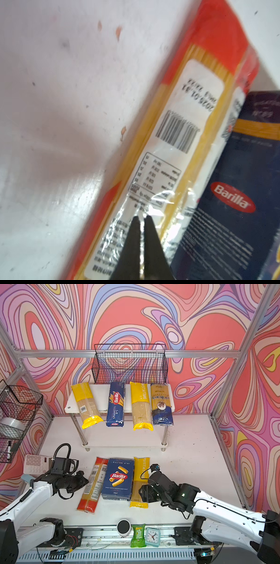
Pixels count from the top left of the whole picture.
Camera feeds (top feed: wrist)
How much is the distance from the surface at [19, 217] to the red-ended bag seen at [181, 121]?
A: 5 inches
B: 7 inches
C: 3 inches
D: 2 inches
A
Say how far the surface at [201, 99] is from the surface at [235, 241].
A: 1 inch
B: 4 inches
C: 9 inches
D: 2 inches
B
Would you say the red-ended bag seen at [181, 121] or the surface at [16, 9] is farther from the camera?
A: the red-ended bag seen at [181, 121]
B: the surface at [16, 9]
A
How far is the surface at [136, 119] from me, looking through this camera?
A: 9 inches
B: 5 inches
B
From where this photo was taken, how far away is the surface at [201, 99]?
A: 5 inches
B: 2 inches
A
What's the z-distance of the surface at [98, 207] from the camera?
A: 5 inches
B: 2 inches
A
